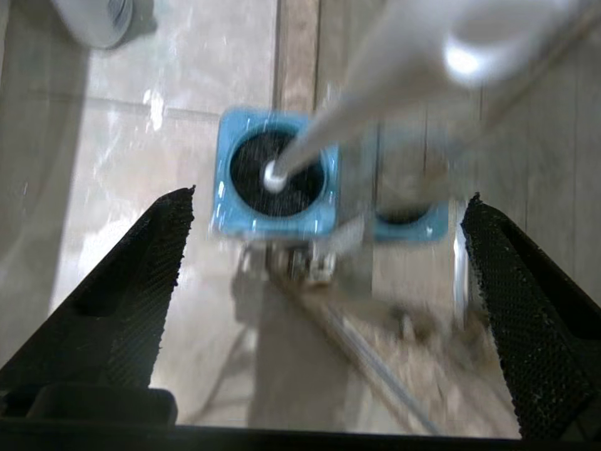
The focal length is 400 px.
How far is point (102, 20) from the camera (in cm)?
41.4
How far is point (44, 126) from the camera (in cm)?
44.8
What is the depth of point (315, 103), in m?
0.475
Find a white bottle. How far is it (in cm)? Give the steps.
Location: (97, 19)
Opposite edges: (65, 24), (129, 24)
Size in the image = 129 - 65 = 64 px
Real size: about 6.6 cm
Depth = focal length * real size / size in the image = 400 * 6.6 / 64 = 41.2 cm
